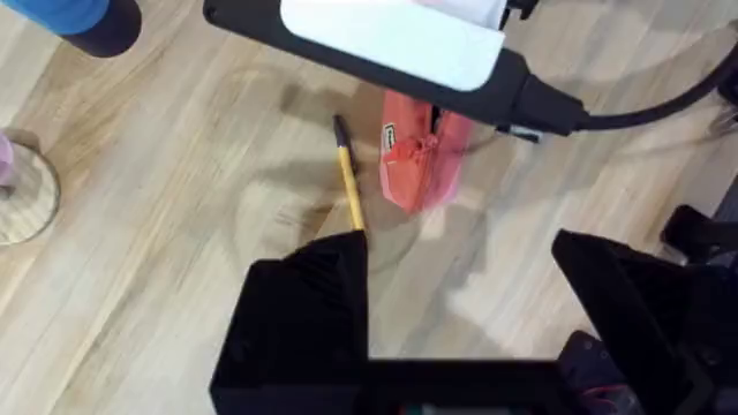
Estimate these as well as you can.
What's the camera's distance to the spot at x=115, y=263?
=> 16.8 in
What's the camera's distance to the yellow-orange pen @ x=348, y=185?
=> 16.9 in
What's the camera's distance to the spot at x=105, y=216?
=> 16.7 in
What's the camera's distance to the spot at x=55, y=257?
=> 16.6 in
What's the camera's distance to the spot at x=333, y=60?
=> 6.5 in
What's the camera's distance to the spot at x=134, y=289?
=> 16.8 in
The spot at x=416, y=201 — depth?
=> 15.2 in
